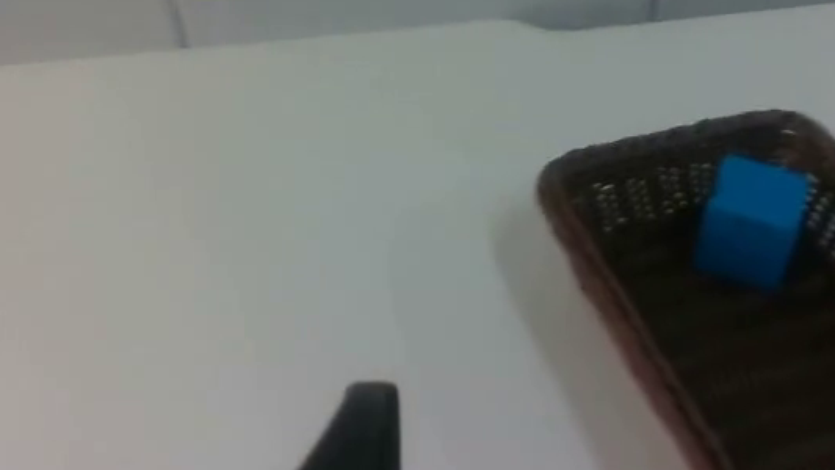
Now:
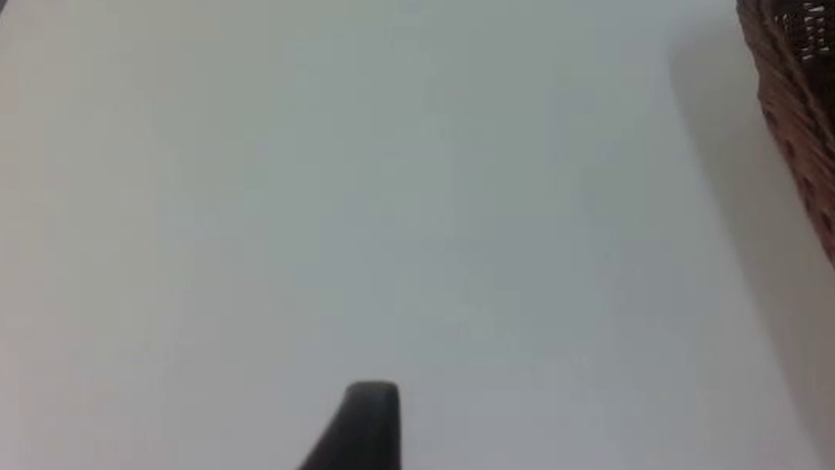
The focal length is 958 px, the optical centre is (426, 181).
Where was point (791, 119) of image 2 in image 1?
[599, 298]
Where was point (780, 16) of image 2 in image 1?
[575, 201]
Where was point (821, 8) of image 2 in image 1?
[611, 185]
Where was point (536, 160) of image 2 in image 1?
[380, 363]
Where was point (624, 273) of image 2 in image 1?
[476, 465]
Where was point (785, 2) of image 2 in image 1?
[577, 188]
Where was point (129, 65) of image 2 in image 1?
out of view
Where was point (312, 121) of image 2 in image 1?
[156, 358]
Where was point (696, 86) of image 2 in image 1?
[516, 267]
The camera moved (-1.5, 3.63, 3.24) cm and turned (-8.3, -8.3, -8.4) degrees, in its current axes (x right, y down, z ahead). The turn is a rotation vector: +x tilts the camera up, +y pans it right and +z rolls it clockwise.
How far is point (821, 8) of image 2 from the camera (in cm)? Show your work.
Match in image 1: (611, 185)
Lens distortion: small
With the camera's turn undone = (611, 185) rotated by (8.3, 8.3, 8.4) degrees = (770, 82)
Disparity in y = 82 - 8 = 74 px
Pixels from centre = 82 - 181 = -99 px
Depth = (focal length * move down - pixels from centre * move ahead) / disparity = (958 * 3.63 - (-99) * 3.24) / 74 = (3477.54 - (-320.76)) / 74 = 3798.3 / 74 = 51.3 cm
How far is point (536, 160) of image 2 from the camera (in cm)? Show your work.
Match in image 1: (380, 363)
Lens distortion: small
With the camera's turn undone = (380, 363) rotated by (8.3, 8.3, 8.4) degrees = (503, 224)
Disparity in y = 224 - 160 = 64 px
Pixels from centre = 224 - 181 = 43 px
Depth = (focal length * move down - pixels from centre * move ahead) / disparity = (958 * 3.63 - 43 * 3.24) / 64 = (3477.54 - 139.32) / 64 = 3338.22 / 64 = 52.2 cm
